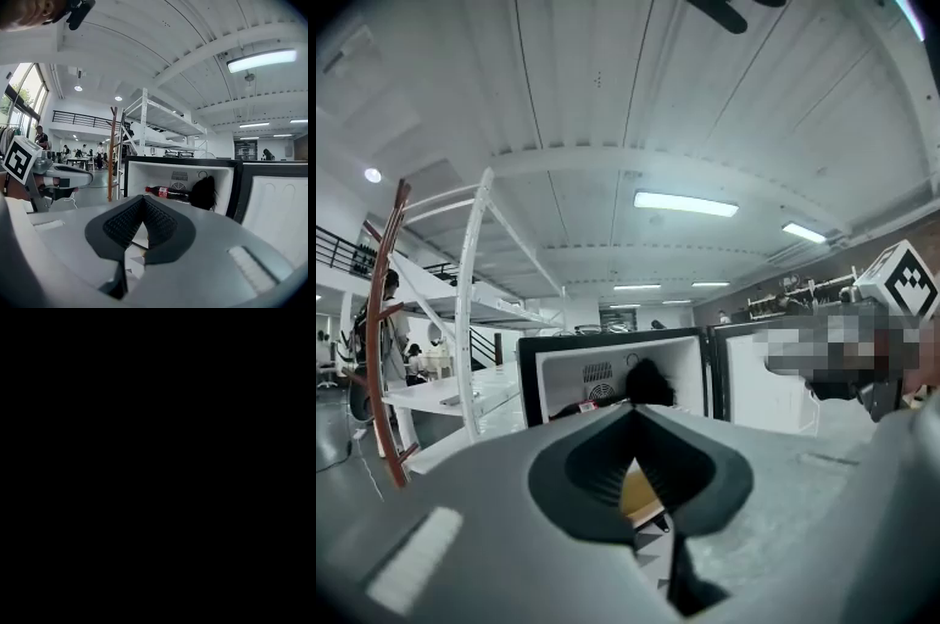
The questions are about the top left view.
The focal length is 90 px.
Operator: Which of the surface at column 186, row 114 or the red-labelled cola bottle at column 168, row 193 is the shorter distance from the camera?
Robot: The red-labelled cola bottle at column 168, row 193, by the look of it.
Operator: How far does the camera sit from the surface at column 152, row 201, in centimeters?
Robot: The depth is 9.0 centimeters.
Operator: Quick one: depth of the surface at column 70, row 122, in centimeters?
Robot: About 429.2 centimeters from the camera.
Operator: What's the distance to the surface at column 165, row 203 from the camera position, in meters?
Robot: The surface at column 165, row 203 sits about 0.086 meters away.
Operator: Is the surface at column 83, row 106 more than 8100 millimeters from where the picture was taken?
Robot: No.
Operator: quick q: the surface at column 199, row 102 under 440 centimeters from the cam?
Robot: Yes.
